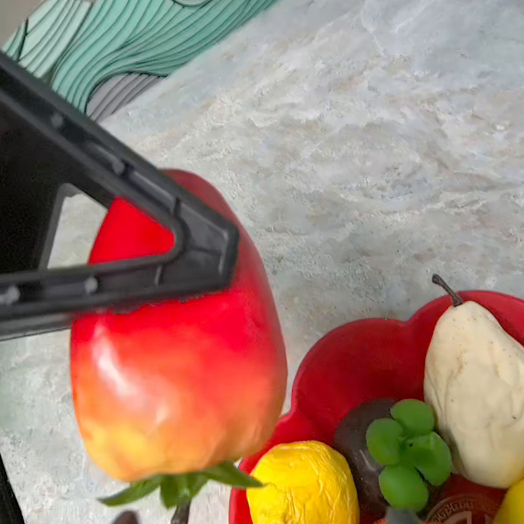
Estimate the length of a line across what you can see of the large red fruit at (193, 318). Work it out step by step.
Actual size: about 4.9 cm
Edge pixels: (70, 338), (274, 305)
Size in the image = sqrt((274 - 70)^2 + (338 - 305)^2) = 207 px
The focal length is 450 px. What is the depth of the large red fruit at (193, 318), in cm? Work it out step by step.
Depth = focal length * actual size / size in the image = 450 * 4.9 / 207 = 10.7 cm
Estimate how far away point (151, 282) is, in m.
0.101
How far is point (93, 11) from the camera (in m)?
0.564
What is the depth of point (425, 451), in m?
0.220
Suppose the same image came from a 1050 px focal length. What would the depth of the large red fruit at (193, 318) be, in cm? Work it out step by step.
Depth = focal length * actual size / size in the image = 1050 * 4.9 / 207 = 24.9 cm
